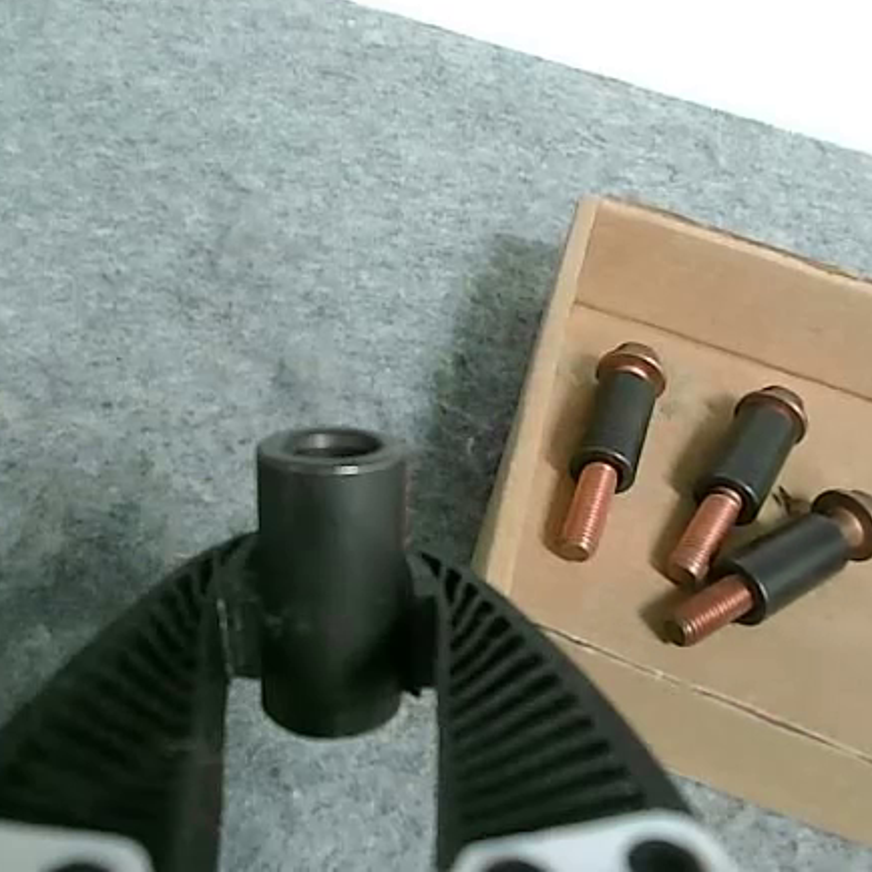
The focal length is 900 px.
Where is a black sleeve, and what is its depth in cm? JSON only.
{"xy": [328, 511], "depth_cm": 10.7}
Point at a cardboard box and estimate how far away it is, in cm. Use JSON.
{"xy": [840, 320], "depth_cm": 27.9}
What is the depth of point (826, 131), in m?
0.41
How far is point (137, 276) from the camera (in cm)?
27.5
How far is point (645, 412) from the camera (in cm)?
25.3
